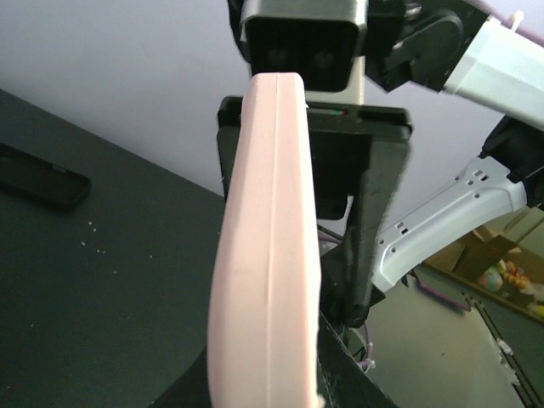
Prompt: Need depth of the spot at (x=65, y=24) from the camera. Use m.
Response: 0.598 m

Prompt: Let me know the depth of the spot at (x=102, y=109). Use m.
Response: 0.670 m

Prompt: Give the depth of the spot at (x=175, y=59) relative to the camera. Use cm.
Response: 61.4 cm

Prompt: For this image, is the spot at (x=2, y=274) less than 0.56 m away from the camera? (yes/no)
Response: yes

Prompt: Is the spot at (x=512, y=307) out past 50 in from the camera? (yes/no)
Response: yes

